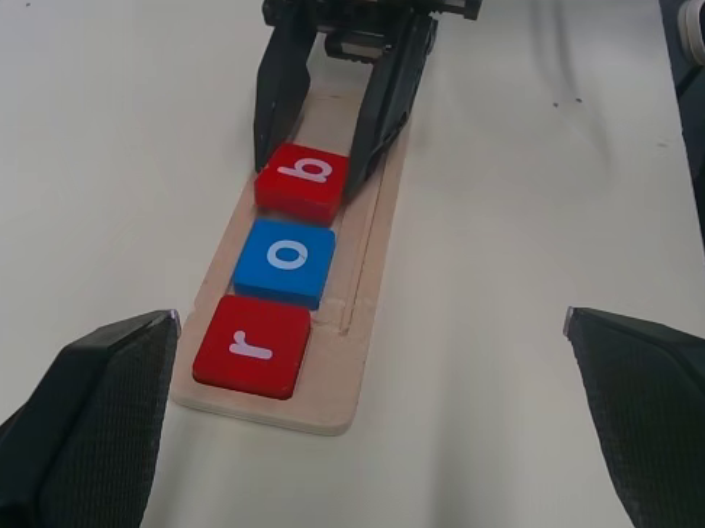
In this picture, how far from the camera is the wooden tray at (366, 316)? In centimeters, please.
18.9 centimetres.
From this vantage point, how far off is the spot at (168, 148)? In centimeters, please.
24.8 centimetres.
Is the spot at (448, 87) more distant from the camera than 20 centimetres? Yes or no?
Yes.
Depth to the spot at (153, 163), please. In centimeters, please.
24.2 centimetres.
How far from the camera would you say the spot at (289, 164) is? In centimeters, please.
21.6 centimetres.
